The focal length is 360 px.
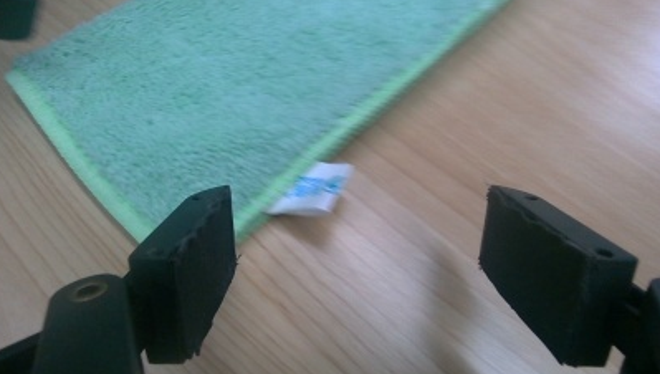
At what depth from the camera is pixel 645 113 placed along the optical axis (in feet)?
0.483

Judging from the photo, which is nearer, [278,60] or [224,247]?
[224,247]

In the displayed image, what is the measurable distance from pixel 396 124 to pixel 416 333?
0.077 metres

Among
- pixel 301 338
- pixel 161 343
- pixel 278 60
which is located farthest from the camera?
pixel 278 60

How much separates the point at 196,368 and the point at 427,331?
69mm

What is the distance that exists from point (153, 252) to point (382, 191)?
8.5 cm

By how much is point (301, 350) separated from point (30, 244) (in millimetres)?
99

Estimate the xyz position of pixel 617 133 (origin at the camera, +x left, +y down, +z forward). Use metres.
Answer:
(-0.114, -0.021, 0.142)

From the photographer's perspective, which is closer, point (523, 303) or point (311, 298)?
point (523, 303)

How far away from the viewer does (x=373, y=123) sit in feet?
0.473

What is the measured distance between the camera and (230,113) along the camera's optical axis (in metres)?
0.146

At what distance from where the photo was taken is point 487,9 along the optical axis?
0.175m

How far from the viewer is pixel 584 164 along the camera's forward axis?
136 millimetres

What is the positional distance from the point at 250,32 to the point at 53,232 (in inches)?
4.52

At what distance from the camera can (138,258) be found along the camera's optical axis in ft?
0.200

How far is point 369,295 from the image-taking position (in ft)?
0.372

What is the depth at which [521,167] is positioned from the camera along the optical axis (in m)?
0.135

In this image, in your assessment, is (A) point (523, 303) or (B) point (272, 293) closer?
(A) point (523, 303)

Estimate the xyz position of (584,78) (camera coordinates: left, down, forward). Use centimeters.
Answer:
(-11.1, -4.7, 15.6)

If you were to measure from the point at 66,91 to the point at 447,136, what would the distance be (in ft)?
0.523

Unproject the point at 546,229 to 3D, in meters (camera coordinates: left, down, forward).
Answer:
(-0.043, 0.008, 0.071)

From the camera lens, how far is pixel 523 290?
0.078 m

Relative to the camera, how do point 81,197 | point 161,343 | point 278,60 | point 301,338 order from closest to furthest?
point 161,343, point 301,338, point 81,197, point 278,60
